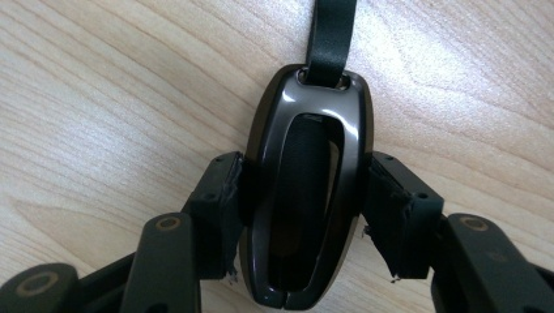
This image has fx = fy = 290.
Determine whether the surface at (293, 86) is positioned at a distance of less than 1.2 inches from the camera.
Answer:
no
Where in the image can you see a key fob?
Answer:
(305, 189)
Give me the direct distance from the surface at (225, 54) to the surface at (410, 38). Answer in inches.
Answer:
2.5 inches
